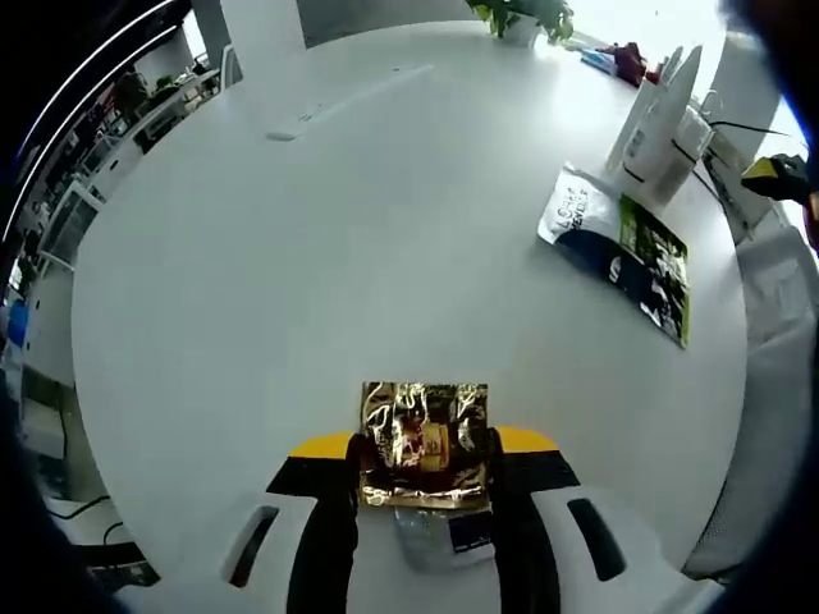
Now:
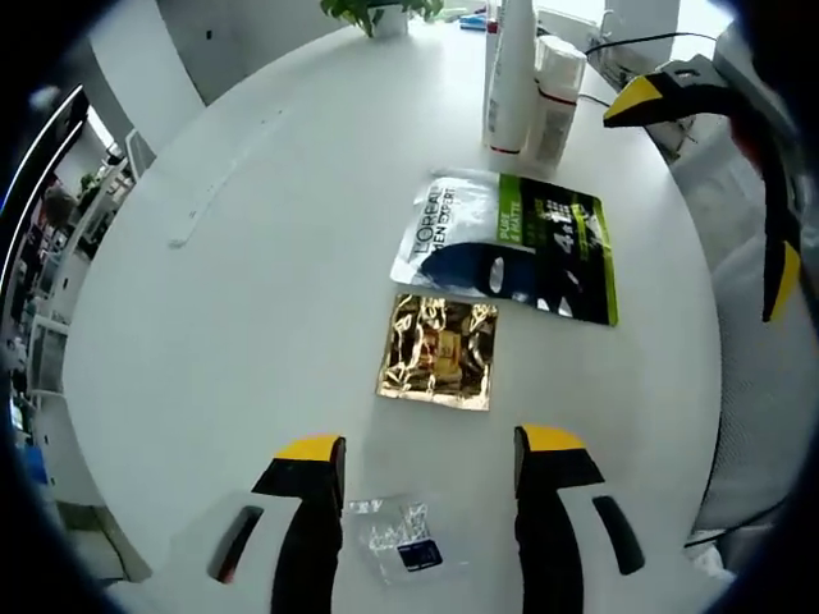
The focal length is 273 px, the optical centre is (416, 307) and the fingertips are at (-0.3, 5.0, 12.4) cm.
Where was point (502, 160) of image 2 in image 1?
[626, 183]
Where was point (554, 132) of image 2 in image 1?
[673, 178]
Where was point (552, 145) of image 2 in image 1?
[667, 187]
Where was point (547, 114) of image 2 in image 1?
[672, 161]
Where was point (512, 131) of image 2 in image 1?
[647, 162]
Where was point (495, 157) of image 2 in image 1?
[622, 179]
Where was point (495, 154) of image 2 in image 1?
[625, 175]
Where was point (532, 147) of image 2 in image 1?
[651, 183]
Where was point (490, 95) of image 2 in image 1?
[638, 127]
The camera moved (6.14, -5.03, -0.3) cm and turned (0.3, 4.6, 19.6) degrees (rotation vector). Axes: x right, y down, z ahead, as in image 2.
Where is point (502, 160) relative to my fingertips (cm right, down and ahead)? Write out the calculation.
Match in image 1: (626, 183)
Lens distortion: too large to triangulate
Depth ≈ 18.6 cm
Right of the camera ≈ 6.8 cm
Down from the camera ≈ -11.6 cm
From the fingertips = (right, down, depth) − fingertips = (6.8, -11.6, 18.6) − (-0.3, 5.0, 12.4) = (7.1, -16.6, 6.2) cm
Between the fingers? no
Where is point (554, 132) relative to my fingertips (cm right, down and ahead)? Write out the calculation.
Match in image 1: (673, 178)
Lens distortion: too large to triangulate
Depth ≈ 15.5 cm
Right of the camera ≈ 10.5 cm
Down from the camera ≈ -13.2 cm
From the fingertips = (right, down, depth) − fingertips = (10.5, -13.2, 15.5) − (-0.3, 5.0, 12.4) = (10.8, -18.2, 3.1) cm
Between the fingers? no
